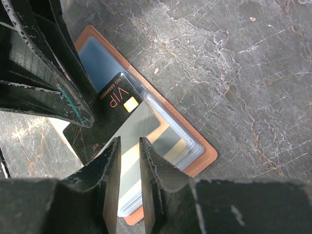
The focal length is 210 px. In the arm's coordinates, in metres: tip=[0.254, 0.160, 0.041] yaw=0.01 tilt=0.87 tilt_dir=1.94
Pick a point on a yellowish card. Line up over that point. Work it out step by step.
Yellowish card: pixel (170, 141)
Spot straight below the gripper: (146, 133)
Offset right in the image ≈ 0.023 m
Offset up in the image ≈ -0.003 m
Image right, in the arm's axes = (cos(yaw), sin(yaw)) = (cos(0.01), sin(0.01)) = (1.000, 0.010)
Image up, in the arm's axes = (-sin(yaw), cos(yaw)) = (-0.010, 1.000)
Move = offset right × image right + offset up × image up = 0.023 × (1.000, 0.010) + (-0.003) × (-0.010, 1.000) = (0.023, -0.003) m
New position = tip + move = (0.254, 0.160) + (0.023, -0.003) = (0.277, 0.157) m
Distance to move = √(0.023² + (-0.003)²) = 0.023 m
Lined up already (within 0.02 m)? 0.023 ≥ 0.02, so no
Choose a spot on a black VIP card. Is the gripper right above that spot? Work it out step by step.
Black VIP card: pixel (109, 114)
Spot straight below the gripper: (146, 133)
Offset right in the image ≈ -0.028 m
Offset up in the image ≈ 0.016 m
Image right, in the arm's axes = (cos(yaw), sin(yaw)) = (cos(0.01), sin(0.01)) = (1.000, 0.010)
Image up, in the arm's axes = (-sin(yaw), cos(yaw)) = (-0.010, 1.000)
Move = offset right × image right + offset up × image up = -0.028 × (1.000, 0.010) + 0.016 × (-0.010, 1.000) = (-0.028, 0.016) m
New position = tip + move = (0.254, 0.160) + (-0.028, 0.016) = (0.226, 0.176) m
Distance to move = √((-0.028)² + 0.016²) = 0.032 m
Lined up (within 0.02 m)? 0.032 ≥ 0.02, so no
